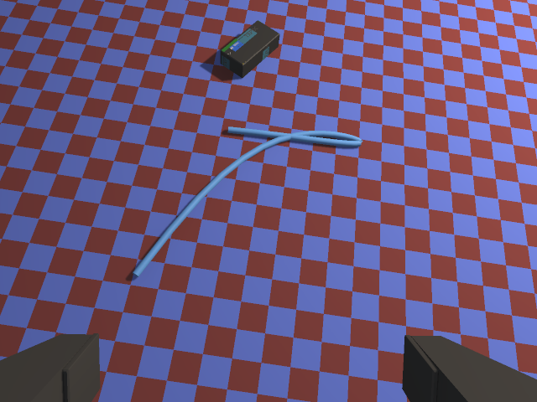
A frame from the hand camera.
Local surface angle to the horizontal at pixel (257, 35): 0 degrees
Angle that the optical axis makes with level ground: 61 degrees
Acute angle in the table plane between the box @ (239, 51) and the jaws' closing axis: 52 degrees
